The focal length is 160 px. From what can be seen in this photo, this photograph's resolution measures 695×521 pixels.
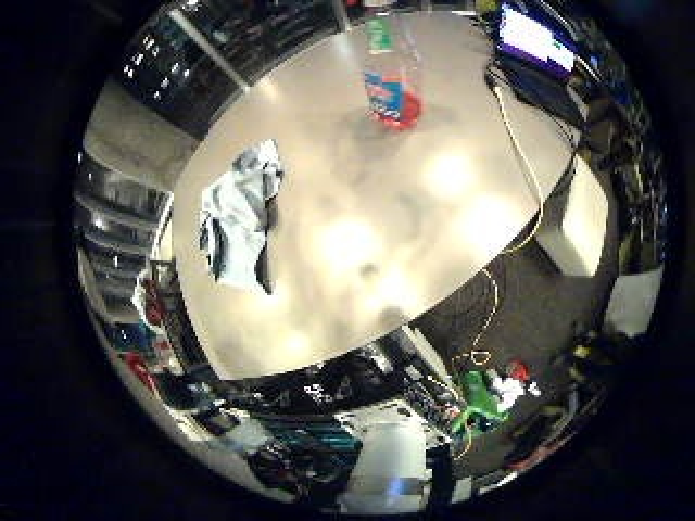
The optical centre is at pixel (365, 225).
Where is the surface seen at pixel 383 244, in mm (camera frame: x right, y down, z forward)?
(20, 42, 255)

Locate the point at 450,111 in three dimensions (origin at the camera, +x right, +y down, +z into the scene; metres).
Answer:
(0.168, -0.222, 0.282)

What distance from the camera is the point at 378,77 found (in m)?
0.189

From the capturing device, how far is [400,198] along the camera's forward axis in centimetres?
26.5

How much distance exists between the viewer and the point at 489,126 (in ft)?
0.849

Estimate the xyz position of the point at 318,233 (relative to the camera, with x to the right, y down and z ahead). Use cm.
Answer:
(-9.3, 2.8, 28.1)

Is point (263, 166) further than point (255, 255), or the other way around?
point (263, 166)

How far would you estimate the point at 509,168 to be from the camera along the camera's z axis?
0.235m

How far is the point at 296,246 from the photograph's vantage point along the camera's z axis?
0.285 m

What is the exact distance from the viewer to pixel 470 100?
0.917 feet

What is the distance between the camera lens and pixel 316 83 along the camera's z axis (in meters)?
0.385

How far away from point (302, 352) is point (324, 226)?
249mm

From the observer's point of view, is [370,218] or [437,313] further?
[437,313]

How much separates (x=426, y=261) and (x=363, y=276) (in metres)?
0.101

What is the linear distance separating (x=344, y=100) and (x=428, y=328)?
43.85 inches

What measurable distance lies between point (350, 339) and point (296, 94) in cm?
63.0

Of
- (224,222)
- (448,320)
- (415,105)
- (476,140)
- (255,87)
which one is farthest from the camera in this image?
(448,320)

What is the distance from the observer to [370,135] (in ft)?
0.995

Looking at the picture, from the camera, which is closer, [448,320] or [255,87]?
[255,87]

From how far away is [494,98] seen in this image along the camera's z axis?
0.887ft

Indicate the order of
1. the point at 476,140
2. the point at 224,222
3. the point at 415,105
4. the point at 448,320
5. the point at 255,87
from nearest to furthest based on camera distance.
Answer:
the point at 415,105 < the point at 476,140 < the point at 224,222 < the point at 255,87 < the point at 448,320

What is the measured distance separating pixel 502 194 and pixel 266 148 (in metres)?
0.521

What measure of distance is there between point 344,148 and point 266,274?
301 millimetres
